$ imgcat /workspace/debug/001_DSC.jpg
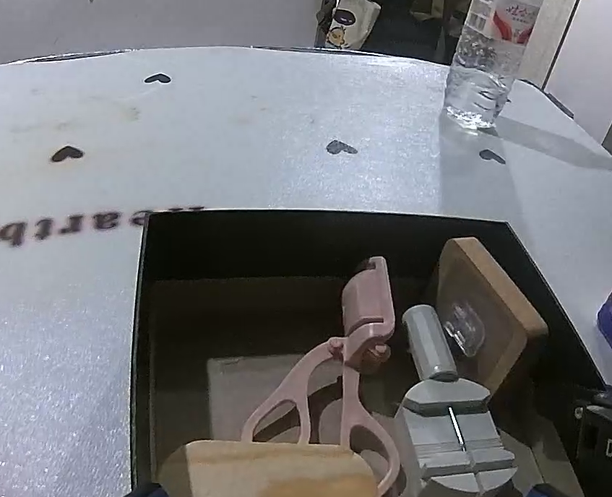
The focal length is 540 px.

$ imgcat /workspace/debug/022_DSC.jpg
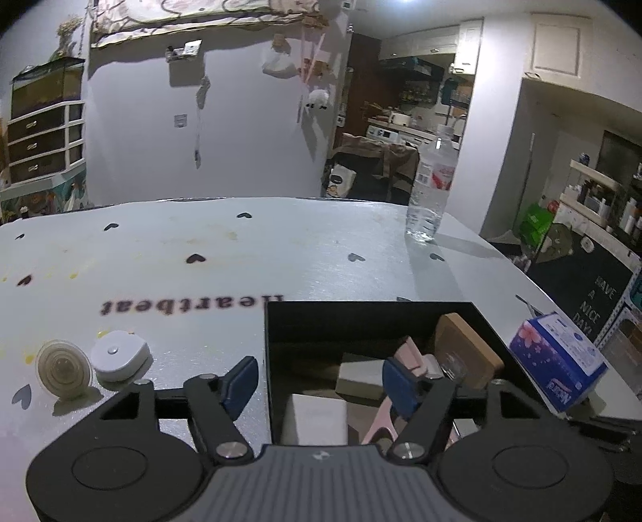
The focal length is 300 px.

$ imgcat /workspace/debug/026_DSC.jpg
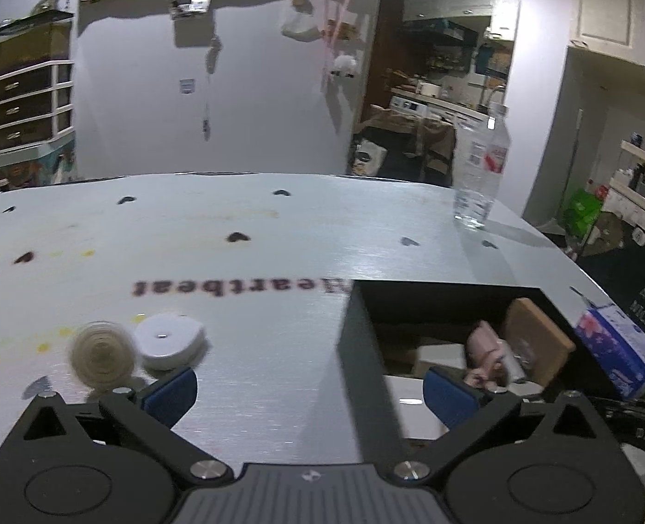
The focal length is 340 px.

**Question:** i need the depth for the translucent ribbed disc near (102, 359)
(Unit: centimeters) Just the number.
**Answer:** 19.6

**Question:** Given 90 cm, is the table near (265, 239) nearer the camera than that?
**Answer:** Yep.

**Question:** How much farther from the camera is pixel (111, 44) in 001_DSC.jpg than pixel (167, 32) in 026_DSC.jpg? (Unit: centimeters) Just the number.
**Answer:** 28.2

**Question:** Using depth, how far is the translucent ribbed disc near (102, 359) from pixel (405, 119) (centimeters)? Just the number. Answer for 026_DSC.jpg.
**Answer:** 132.5

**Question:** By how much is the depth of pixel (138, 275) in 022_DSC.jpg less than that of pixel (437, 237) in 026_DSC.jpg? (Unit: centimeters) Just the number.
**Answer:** 16.8

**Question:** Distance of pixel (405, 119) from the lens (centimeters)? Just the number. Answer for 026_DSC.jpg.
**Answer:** 125.6

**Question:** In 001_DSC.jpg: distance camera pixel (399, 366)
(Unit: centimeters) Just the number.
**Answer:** 27.8

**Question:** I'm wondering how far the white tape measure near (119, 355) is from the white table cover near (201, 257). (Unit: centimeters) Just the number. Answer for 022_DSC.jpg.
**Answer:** 20.3

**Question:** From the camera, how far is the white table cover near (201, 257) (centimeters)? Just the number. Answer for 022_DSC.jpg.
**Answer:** 38.8

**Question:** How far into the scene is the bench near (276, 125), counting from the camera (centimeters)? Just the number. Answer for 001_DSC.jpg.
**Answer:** 48.4

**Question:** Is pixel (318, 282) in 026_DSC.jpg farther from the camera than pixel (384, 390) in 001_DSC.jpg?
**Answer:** Yep.

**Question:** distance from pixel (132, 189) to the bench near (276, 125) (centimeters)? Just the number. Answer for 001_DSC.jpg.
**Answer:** 15.7

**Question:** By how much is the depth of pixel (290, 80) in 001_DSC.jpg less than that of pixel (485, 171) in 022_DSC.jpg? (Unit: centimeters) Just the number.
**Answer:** 99.0

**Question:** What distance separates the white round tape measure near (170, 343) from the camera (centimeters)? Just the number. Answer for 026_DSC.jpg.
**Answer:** 23.4

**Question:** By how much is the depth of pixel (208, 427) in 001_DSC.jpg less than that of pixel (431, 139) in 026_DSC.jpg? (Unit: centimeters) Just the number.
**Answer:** 107.1

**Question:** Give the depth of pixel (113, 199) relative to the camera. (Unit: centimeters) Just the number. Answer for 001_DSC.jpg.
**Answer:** 37.1

